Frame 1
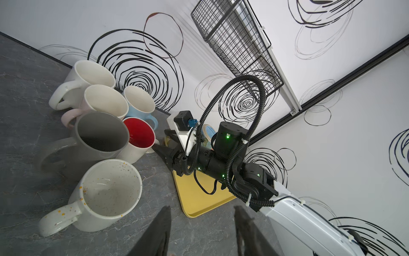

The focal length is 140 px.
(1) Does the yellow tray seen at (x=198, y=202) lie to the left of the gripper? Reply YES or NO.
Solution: YES
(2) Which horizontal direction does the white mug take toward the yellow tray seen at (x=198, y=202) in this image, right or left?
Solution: right
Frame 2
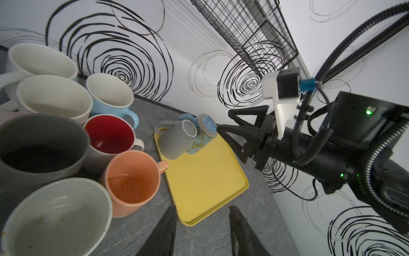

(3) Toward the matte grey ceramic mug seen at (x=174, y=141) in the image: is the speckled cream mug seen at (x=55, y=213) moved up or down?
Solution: up
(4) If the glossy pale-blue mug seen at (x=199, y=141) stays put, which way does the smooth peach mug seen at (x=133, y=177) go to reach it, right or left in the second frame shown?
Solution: right
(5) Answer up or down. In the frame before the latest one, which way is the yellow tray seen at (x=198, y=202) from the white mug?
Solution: down
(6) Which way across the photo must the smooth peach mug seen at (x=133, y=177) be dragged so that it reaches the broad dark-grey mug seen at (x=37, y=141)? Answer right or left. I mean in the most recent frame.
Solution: left
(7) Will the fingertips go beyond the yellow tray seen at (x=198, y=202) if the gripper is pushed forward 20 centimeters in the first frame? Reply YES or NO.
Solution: NO
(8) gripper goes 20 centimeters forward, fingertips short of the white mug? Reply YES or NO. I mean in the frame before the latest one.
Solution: YES
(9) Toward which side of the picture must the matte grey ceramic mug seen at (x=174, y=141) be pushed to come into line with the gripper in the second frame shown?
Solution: right
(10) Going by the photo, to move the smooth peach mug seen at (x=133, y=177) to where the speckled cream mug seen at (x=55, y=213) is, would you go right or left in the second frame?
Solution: left
